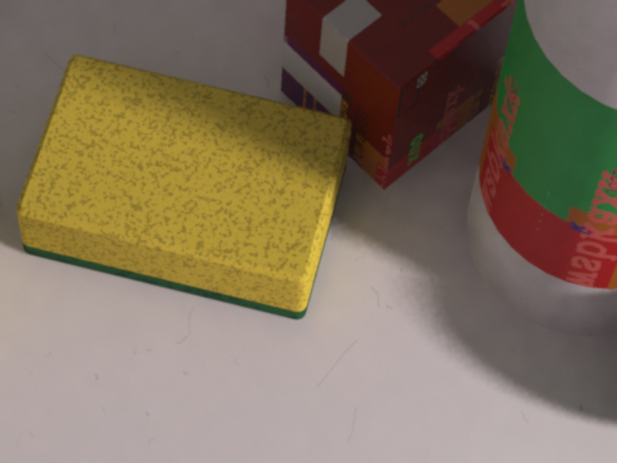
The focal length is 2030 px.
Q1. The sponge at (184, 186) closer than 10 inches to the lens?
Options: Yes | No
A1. No

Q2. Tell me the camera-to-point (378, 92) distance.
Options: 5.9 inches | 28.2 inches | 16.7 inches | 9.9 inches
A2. 28.2 inches

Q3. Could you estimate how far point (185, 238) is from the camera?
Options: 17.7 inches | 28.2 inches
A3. 28.2 inches

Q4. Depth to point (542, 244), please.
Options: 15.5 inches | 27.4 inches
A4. 27.4 inches

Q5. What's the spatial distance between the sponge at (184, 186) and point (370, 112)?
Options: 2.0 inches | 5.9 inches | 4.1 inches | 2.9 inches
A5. 2.9 inches

